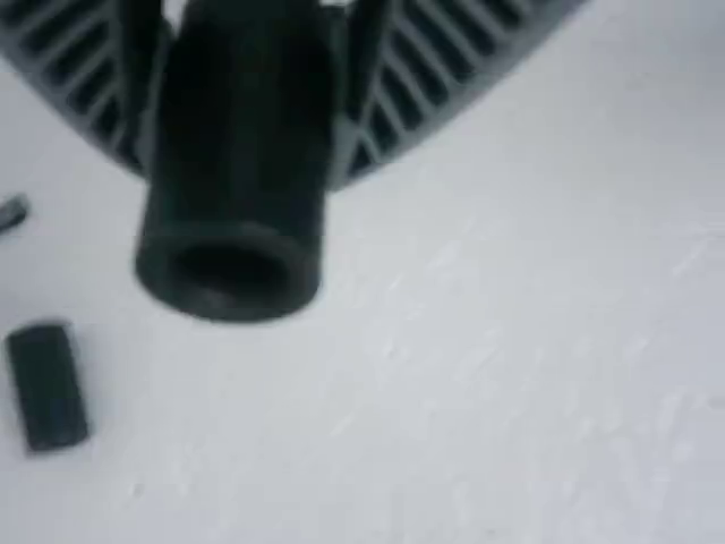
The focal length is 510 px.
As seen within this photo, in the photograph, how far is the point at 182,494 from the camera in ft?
0.940

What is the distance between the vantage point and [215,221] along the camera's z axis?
0.169 ft

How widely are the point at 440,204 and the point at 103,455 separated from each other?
235mm

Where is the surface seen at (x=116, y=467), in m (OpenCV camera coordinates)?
(-0.129, 0.110, 0.278)

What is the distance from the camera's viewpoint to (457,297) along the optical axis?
12.48 inches

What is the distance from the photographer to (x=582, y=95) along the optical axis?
327 millimetres

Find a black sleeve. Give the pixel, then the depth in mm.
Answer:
(232, 227), 51 mm

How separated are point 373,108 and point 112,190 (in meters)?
0.251

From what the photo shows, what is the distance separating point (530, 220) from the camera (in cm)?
32.5

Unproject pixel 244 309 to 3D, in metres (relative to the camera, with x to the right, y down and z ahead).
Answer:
(-0.014, 0.006, 0.065)

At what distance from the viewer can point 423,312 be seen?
1.027 feet

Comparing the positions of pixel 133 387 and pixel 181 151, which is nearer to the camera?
pixel 181 151

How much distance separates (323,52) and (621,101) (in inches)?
12.93

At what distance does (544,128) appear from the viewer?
0.323 m

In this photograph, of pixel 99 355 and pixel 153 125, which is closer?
pixel 153 125

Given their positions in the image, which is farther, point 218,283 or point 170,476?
point 170,476

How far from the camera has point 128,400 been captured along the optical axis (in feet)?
0.915

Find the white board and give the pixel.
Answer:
(510, 341)

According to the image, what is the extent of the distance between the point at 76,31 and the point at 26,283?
25.9 centimetres
